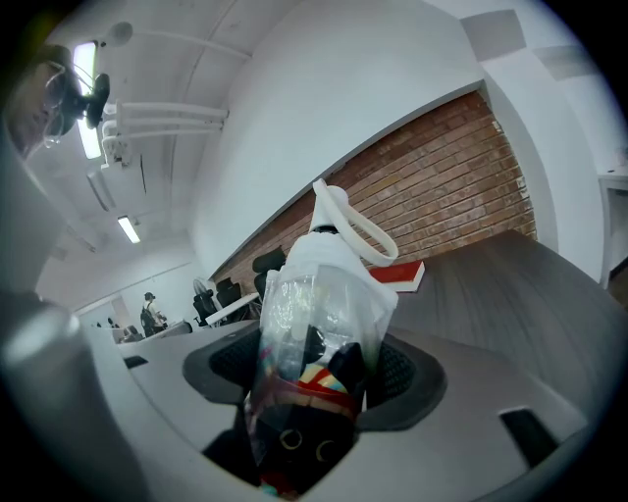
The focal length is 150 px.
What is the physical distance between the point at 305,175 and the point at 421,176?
2.344 ft

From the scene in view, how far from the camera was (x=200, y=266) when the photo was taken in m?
3.823

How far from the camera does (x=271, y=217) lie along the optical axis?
1.297 metres

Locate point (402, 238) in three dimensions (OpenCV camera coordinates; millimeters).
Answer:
(561, -64, 829)

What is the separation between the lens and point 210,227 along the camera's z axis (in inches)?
92.40

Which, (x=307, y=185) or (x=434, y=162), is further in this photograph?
(x=307, y=185)

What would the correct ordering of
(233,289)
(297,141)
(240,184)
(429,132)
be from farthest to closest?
(233,289) → (240,184) → (297,141) → (429,132)

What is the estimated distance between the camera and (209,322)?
1.652m

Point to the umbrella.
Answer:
[319,325]

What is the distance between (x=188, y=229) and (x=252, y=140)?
406.5 cm

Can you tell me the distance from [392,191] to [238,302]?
7.565 feet

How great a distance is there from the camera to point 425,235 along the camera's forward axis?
0.742m

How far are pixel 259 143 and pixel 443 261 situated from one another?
1.551 metres

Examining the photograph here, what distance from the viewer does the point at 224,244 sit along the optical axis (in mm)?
2139

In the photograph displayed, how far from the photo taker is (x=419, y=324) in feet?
1.103

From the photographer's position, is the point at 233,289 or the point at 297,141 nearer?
the point at 297,141

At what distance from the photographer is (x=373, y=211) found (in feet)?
2.928

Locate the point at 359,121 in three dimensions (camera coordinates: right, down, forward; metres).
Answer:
(0.259, -0.693, 0.634)
